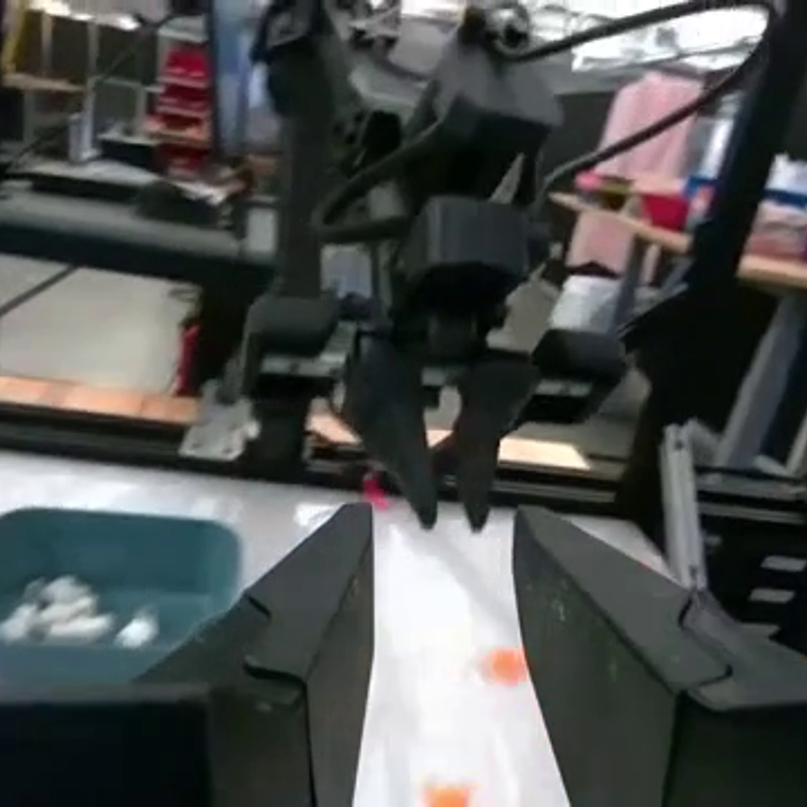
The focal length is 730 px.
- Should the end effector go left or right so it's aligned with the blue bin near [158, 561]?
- left
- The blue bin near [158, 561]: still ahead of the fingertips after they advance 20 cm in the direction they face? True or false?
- true
